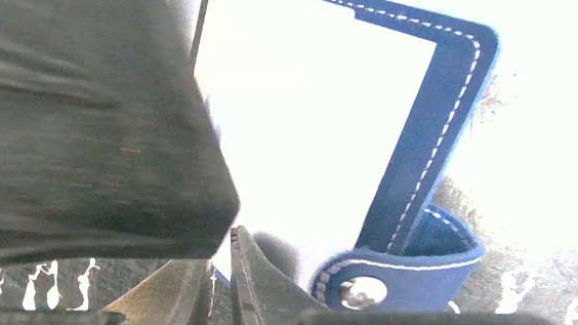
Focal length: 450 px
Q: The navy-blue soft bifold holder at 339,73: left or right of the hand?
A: right
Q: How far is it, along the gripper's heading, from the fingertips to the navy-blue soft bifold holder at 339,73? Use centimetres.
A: 1.5 centimetres
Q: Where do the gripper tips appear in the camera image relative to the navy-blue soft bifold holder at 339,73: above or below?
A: below
